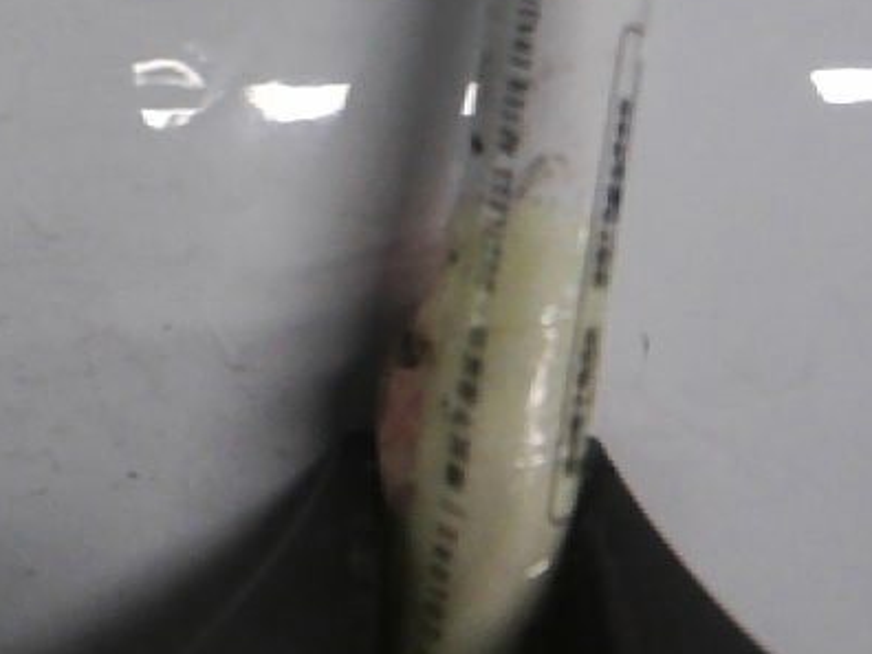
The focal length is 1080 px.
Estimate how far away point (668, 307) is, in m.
0.125
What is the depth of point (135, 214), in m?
0.104
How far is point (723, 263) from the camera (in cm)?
12.7
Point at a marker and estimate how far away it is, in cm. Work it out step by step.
Pixel: (487, 404)
Edge pixels: (452, 222), (613, 250)
Apparent span = √((613 - 452)² + (250 - 222)²) = 163 px
Physical span ≈ 1.4 cm
Distance from the camera = focal length × physical span / apparent span = 1080 × 1.4 / 163 = 9.3 cm
